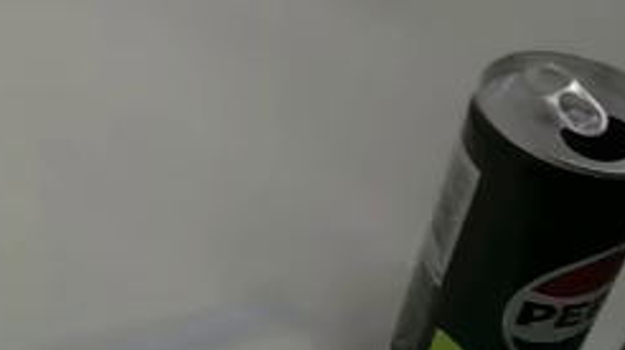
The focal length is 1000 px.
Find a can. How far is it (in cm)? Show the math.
Position in the image: (547, 186)
Edge pixels: (435, 214), (615, 276)
Span in pixels = √((615 - 435)² + (276 - 214)²) = 190 px
Actual span ≈ 4.8 cm
Depth = focal length × actual span / span in pixels = 1000 × 4.8 / 190 = 25.3 cm
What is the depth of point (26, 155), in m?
0.367
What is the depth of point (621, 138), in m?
0.248
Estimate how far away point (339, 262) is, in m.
0.346
